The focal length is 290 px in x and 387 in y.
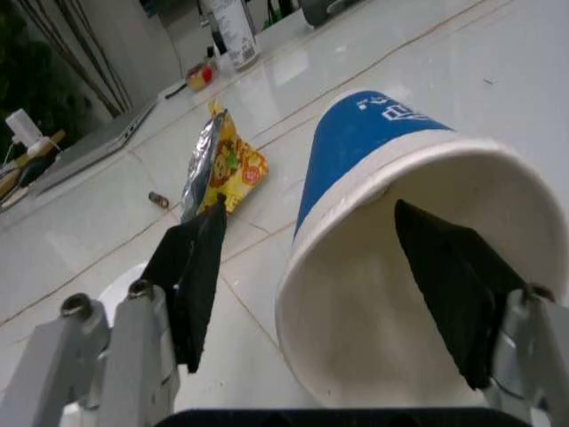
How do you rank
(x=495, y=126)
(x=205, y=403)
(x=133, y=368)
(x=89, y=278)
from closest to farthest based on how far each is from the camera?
(x=133, y=368)
(x=205, y=403)
(x=495, y=126)
(x=89, y=278)

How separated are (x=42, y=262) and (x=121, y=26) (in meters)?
2.44

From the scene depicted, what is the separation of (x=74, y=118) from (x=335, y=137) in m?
3.13

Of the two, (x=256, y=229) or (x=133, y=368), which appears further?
(x=256, y=229)

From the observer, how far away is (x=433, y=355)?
126 mm

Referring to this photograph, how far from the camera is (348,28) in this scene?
17.38 inches

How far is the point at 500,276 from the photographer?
8.4 cm

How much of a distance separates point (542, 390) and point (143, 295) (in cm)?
10.5

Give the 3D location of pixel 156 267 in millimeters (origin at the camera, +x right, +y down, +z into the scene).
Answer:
(-42, 13, 96)

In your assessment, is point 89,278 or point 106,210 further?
point 106,210

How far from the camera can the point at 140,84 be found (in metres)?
2.54

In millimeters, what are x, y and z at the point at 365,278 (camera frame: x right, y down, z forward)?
(46, 26, 158)

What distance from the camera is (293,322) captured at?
11.1 cm

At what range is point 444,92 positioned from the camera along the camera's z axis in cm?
23.8

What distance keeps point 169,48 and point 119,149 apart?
205.9 centimetres

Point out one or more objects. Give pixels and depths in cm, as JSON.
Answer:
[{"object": "blue-and-white paper cup", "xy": [391, 259], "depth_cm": 16.1}]

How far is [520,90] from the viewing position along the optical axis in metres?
0.20

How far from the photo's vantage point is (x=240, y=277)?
0.21m
